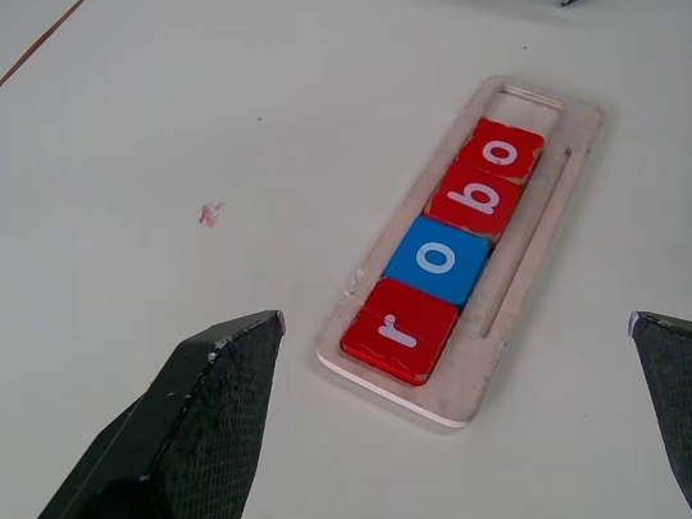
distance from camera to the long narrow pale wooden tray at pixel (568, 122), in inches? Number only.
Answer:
9.5
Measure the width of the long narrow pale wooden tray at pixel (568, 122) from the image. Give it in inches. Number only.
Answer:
2.4
